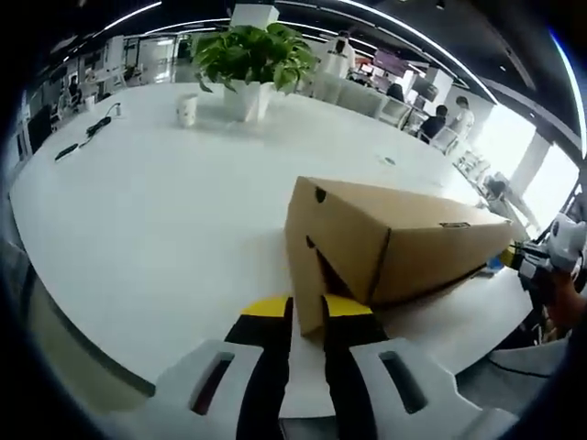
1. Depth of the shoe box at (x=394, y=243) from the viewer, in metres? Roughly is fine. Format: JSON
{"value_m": 0.08}
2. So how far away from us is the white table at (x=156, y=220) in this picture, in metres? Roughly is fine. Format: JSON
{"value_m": 0.22}
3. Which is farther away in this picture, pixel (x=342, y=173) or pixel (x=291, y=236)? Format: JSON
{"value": "pixel (x=342, y=173)"}
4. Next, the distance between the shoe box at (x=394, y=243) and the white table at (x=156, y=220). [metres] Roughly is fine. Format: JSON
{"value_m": 0.29}
